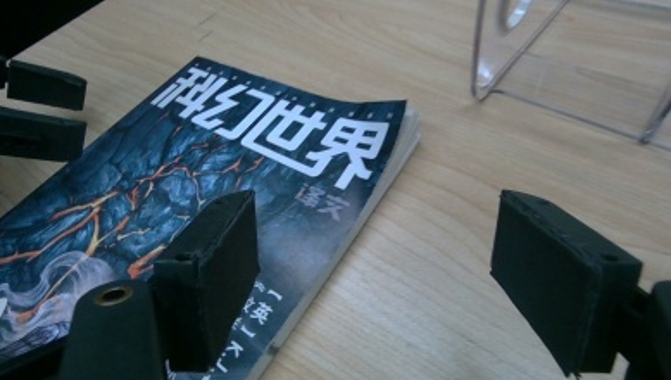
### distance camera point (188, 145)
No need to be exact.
Estimated at 9 in.

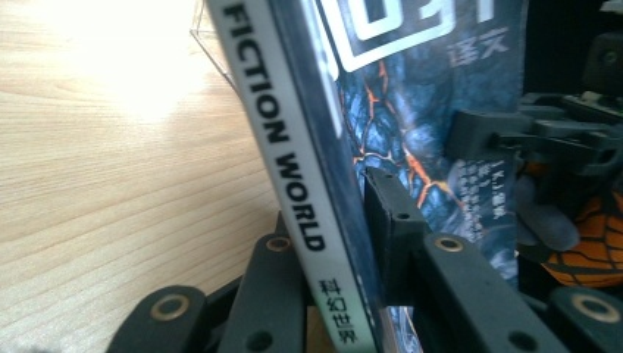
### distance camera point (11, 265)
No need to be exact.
Estimated at 6 in.

